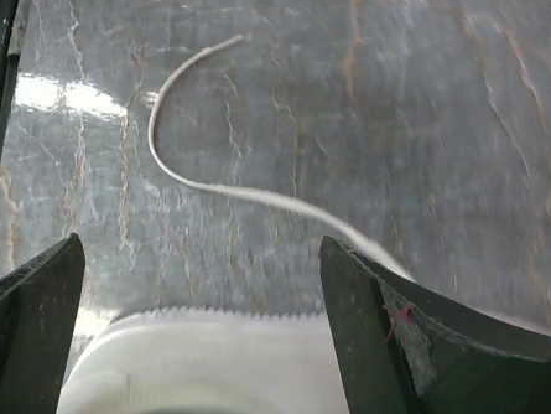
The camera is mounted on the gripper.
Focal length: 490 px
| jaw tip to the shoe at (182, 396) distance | 0.06 metres |
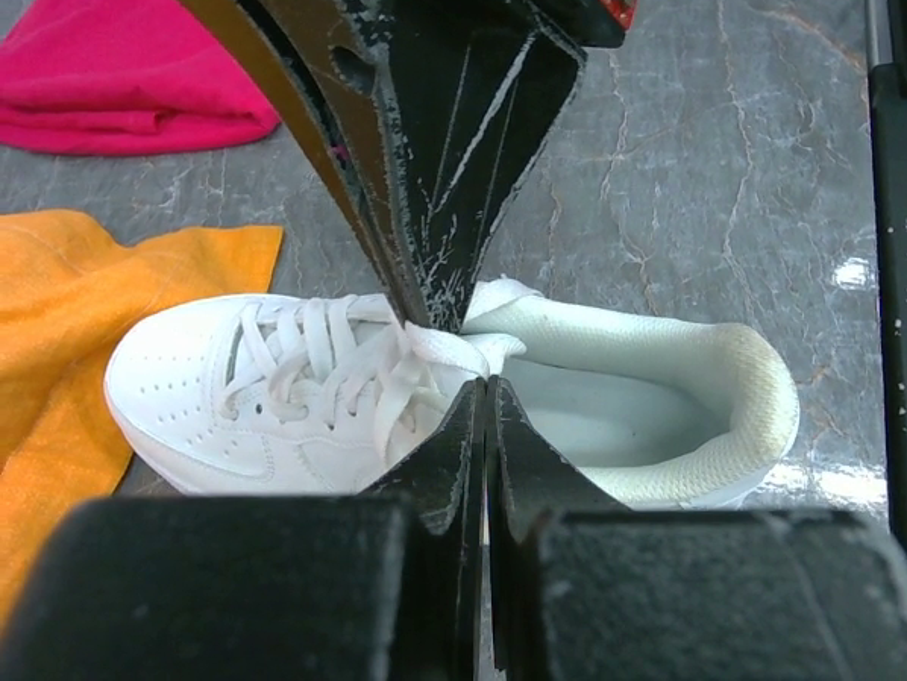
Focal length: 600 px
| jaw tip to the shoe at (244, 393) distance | 0.12 metres |
